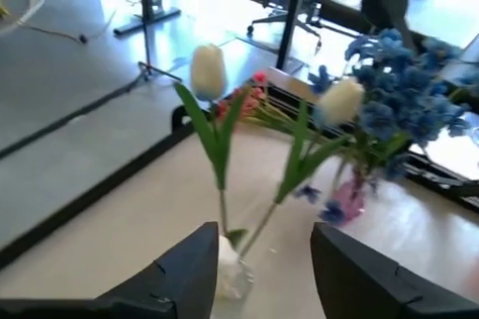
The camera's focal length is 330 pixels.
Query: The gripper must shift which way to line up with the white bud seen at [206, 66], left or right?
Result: left
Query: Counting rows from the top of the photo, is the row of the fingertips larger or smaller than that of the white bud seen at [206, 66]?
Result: larger
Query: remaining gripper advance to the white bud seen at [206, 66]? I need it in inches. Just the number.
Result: 7.4
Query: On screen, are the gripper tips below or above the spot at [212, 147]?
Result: below
